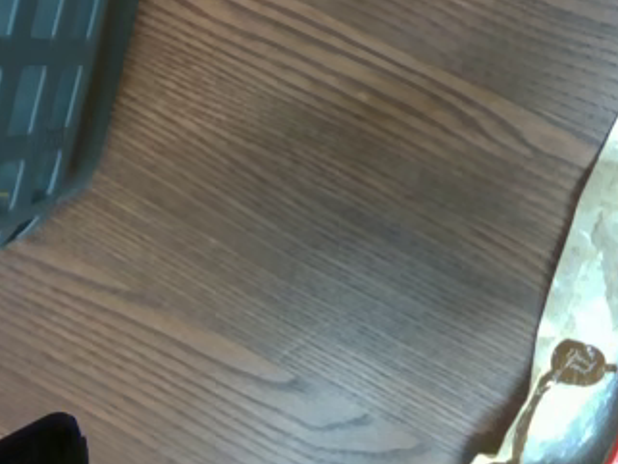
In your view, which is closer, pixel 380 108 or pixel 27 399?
pixel 380 108

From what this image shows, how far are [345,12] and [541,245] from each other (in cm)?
13.0

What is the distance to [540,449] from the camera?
26.7cm

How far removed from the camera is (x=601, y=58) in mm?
234

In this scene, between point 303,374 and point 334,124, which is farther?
point 303,374

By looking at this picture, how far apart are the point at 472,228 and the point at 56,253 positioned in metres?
0.215

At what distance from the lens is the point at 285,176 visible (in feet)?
0.956

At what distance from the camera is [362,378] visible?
30.2cm

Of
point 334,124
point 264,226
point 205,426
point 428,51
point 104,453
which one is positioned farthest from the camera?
point 104,453

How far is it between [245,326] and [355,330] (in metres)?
0.056

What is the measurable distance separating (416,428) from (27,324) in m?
0.217

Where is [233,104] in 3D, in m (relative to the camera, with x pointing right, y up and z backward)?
(-0.033, 0.058, -0.292)

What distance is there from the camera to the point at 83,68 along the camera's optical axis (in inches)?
10.32

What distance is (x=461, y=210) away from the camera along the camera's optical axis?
26.7 cm

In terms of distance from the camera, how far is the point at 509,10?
0.242 m

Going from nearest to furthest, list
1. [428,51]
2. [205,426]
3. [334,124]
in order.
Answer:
[428,51]
[334,124]
[205,426]

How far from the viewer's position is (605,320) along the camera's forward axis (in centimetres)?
24.4

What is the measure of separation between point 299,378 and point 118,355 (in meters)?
0.101

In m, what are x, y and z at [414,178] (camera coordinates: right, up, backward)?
(0.047, 0.024, -0.271)

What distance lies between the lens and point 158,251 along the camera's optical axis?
324 millimetres

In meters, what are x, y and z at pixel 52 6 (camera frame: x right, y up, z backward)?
(-0.085, 0.076, -0.226)

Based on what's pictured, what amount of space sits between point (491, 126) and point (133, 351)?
0.217 meters
